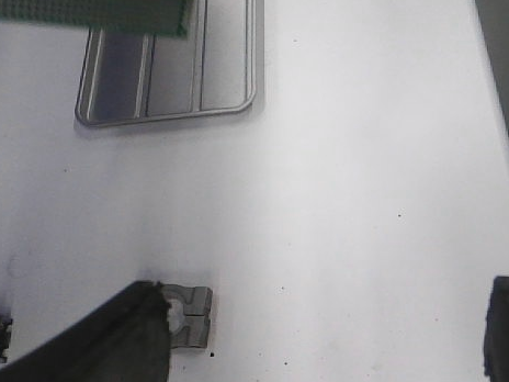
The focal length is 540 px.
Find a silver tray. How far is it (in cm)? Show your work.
Position in the image: (138, 78)
Edge pixels: (89, 40), (255, 40)
Span in the image = 255 - 89 = 166 px
Real span: about 14.2 cm
Distance = focal length * real span / span in the image = 540 * 14.2 / 166 = 46.2 cm
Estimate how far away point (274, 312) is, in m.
0.347
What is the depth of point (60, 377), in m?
0.073
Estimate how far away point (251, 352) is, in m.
0.339
